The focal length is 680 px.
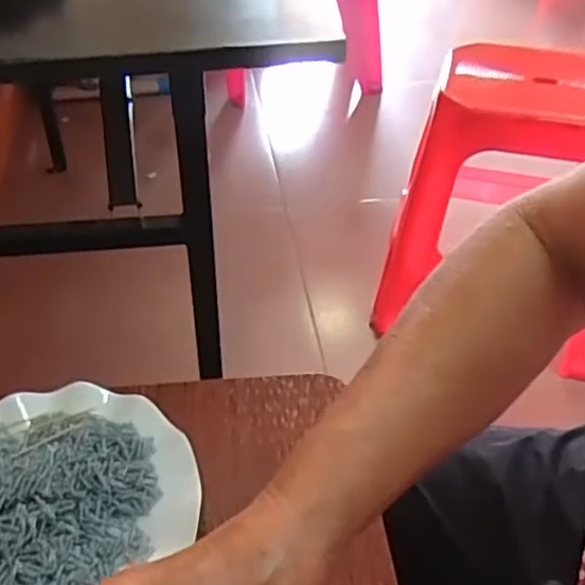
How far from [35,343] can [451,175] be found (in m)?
1.286

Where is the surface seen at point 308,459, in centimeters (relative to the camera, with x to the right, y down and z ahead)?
(0.6, 6.6, 27.6)

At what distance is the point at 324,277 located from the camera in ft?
6.125

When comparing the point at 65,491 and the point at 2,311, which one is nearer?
the point at 65,491

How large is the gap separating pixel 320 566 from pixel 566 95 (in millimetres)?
999

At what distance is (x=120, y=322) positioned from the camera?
6.584 feet

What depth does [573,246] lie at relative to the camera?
12.60 inches

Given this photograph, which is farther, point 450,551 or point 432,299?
point 450,551

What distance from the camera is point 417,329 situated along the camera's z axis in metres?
0.319

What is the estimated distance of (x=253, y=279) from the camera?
1.817 metres

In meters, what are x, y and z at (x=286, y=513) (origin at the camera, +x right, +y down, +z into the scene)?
(-0.003, 0.083, 0.263)

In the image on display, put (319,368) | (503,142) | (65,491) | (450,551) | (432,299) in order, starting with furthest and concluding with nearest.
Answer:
1. (319,368)
2. (503,142)
3. (450,551)
4. (65,491)
5. (432,299)

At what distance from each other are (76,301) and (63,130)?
1.572 feet

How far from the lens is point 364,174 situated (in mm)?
1952

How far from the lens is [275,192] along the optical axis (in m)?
1.693

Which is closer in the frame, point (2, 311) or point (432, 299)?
point (432, 299)

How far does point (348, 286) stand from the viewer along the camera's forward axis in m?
1.904

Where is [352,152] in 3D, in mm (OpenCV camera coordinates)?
(178, -423, 2043)

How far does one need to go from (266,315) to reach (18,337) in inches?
27.06

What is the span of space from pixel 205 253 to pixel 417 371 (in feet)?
1.642

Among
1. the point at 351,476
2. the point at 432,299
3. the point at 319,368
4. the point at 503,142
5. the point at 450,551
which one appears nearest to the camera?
the point at 351,476

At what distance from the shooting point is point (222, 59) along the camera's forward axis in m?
0.484

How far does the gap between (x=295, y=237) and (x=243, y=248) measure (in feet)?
0.455
